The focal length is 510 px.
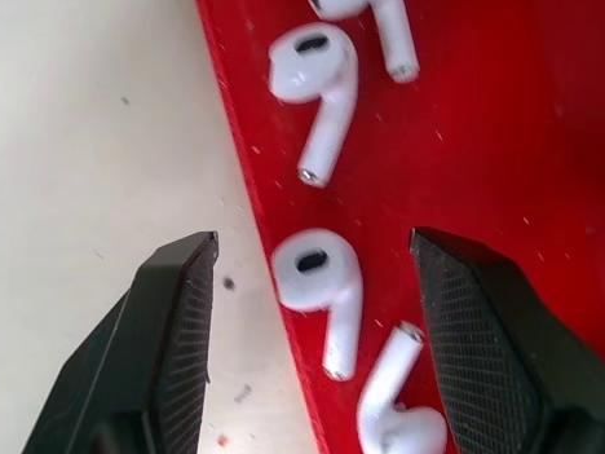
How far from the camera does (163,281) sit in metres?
0.077

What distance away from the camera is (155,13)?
0.117 m

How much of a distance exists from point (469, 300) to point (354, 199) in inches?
1.96

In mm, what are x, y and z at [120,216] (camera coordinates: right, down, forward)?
(-43, -3, 120)

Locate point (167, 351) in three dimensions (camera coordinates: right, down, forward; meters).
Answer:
(-0.017, 0.016, 0.065)

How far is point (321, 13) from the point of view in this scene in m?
0.114

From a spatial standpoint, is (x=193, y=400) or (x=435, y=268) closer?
(x=193, y=400)

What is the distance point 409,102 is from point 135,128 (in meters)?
0.066

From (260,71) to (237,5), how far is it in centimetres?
1.6

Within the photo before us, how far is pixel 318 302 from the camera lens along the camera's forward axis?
112 mm

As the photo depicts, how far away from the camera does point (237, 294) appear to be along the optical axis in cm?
11.9

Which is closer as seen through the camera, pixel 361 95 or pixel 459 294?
pixel 459 294

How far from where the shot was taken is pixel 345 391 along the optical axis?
0.123 m

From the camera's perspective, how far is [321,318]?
0.401 feet

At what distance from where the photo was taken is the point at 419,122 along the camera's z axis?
0.404 feet

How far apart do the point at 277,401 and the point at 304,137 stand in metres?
0.062
